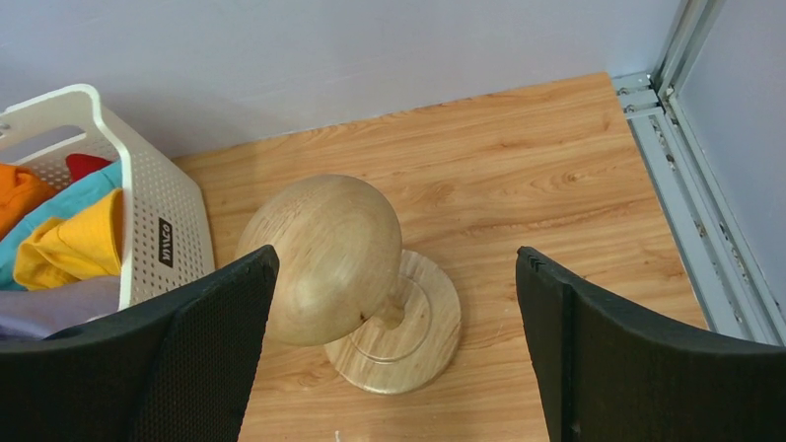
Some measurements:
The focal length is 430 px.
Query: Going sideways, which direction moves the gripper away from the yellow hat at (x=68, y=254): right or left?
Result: Right
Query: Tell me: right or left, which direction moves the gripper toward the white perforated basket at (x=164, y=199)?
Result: Left
